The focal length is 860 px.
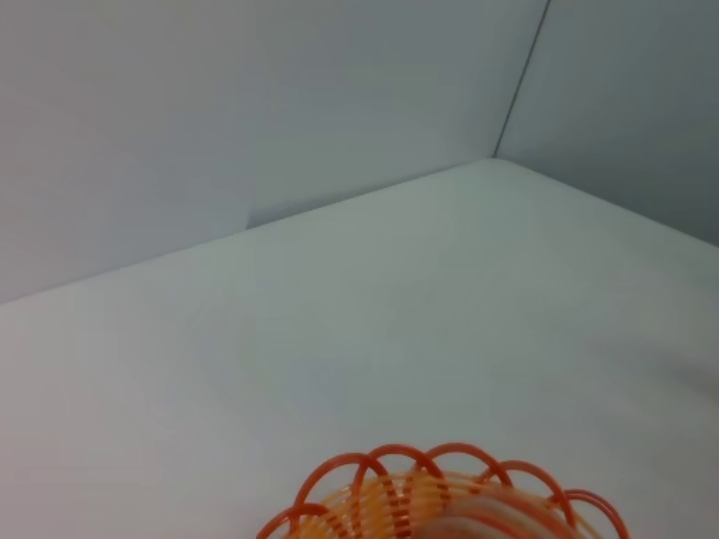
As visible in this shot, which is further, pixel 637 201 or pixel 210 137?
pixel 637 201

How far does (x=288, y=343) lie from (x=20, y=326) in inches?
5.42

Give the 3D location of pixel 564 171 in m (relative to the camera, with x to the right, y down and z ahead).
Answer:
(0.208, -0.100, 0.883)

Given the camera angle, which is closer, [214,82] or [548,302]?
[214,82]

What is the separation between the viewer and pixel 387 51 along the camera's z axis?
63.6cm

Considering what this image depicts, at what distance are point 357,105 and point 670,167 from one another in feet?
1.160

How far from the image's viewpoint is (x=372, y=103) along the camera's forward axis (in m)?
0.653

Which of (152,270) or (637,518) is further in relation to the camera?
(152,270)

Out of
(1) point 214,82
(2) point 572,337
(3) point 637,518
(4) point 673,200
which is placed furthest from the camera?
(4) point 673,200

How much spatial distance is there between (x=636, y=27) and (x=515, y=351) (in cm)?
42.3

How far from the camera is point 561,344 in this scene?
0.552m

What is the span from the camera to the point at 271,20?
513 mm

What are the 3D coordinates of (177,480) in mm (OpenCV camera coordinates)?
(-75, 88, 360)

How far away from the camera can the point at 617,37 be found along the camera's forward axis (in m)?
0.818

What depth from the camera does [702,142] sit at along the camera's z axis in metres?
0.806

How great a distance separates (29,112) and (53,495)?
0.588 ft

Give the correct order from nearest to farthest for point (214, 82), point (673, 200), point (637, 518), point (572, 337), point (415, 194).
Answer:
point (637, 518) < point (214, 82) < point (572, 337) < point (415, 194) < point (673, 200)

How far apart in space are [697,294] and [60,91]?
498 millimetres

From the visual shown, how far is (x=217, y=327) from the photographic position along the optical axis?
0.472 m

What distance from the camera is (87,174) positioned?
0.451 meters

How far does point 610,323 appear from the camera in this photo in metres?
0.598

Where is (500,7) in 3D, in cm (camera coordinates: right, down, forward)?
(12.3, -22.9, 75.4)

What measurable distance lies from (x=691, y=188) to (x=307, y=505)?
0.645 meters
